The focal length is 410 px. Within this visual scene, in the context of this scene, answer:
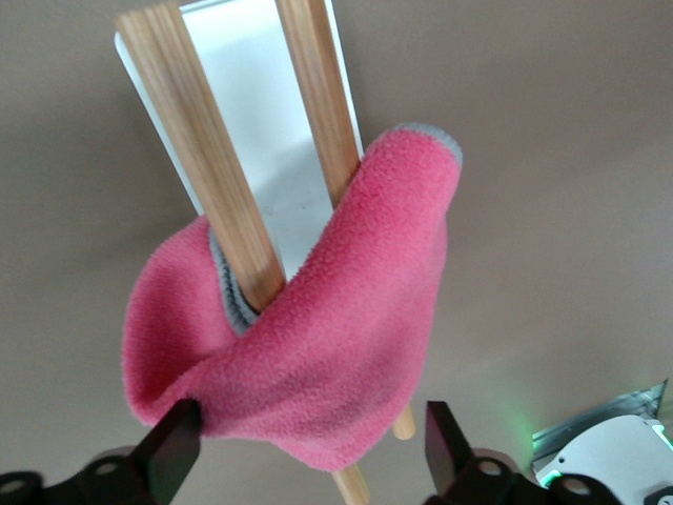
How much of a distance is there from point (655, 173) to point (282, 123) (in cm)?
30.4

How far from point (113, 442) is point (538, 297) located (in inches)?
15.15

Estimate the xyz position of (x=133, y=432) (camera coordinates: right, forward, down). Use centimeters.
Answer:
(-16.8, 32.8, 14.3)

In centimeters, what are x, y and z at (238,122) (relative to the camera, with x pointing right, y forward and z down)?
(-5.7, 22.7, -7.5)

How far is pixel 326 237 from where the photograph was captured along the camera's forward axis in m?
0.144

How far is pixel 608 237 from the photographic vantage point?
352 millimetres

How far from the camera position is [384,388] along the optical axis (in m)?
0.168

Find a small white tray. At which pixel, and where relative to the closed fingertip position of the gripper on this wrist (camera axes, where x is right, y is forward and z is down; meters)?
[264,138], offset (-0.033, 0.070, -0.131)

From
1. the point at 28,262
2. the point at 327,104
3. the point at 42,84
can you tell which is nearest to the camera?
the point at 327,104

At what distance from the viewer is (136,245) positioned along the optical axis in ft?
0.815

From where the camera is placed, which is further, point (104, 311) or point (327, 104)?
point (104, 311)

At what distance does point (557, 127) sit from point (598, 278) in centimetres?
17.1

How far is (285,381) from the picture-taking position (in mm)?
137

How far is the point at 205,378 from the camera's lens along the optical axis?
0.454 feet

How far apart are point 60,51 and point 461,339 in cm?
34.9

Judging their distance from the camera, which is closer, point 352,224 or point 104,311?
point 352,224

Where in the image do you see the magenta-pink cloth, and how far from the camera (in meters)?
(327, 337), 0.137 meters

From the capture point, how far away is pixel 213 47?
20.5cm

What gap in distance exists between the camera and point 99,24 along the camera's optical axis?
0.622 ft
